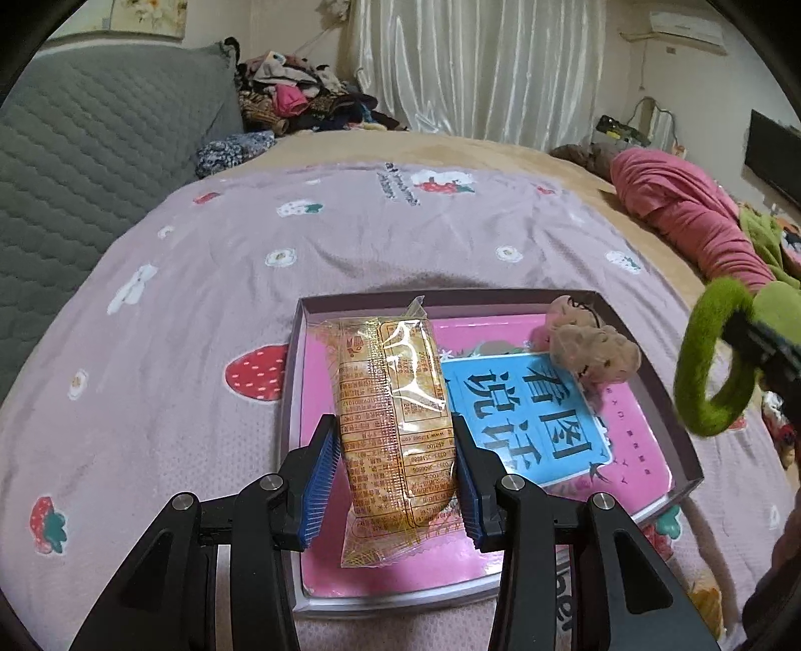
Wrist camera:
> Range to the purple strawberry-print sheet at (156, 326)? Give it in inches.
9.8
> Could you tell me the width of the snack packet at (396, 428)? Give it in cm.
3.8
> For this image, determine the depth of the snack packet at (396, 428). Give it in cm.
10.2
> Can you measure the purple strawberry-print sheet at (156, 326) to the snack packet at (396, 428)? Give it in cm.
29.0
